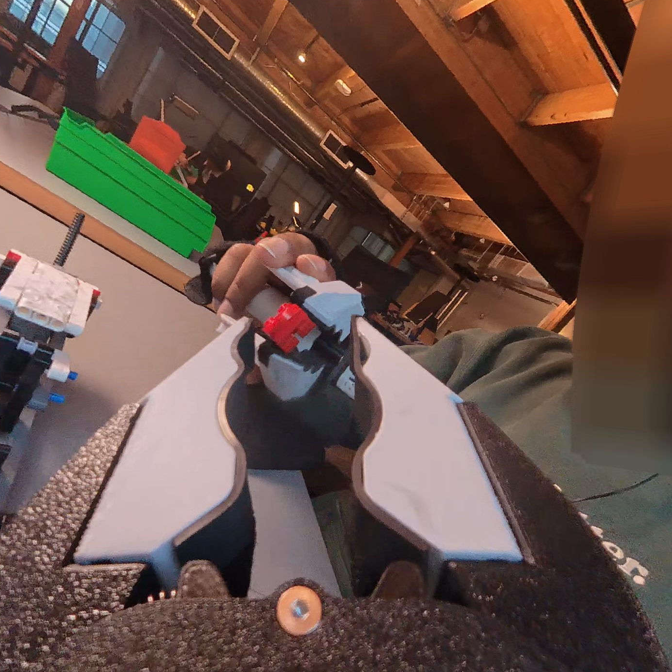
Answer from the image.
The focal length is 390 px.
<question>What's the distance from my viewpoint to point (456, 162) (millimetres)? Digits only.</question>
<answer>4594</answer>
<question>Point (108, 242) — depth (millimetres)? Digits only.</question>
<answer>606</answer>
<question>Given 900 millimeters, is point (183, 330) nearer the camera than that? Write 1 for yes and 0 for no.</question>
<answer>1</answer>
